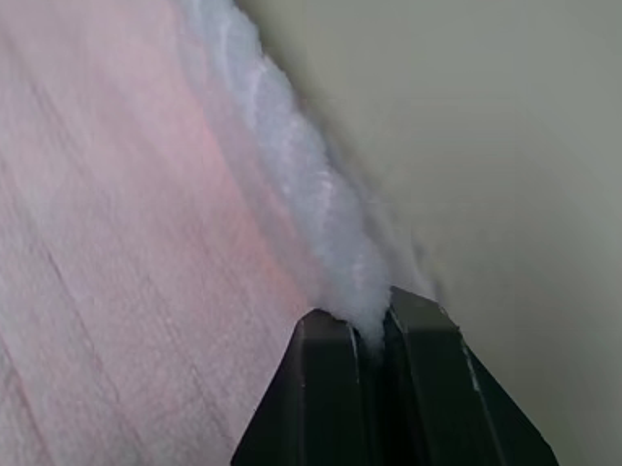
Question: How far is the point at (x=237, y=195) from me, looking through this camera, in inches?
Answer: 4 inches

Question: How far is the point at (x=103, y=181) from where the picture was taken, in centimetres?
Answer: 12 centimetres

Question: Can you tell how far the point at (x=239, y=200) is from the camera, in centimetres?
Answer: 11 centimetres

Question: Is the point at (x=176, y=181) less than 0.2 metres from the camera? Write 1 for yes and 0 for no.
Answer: 1

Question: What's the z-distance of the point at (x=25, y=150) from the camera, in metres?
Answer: 0.12 metres

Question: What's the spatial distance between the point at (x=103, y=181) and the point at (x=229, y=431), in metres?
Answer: 0.05 metres

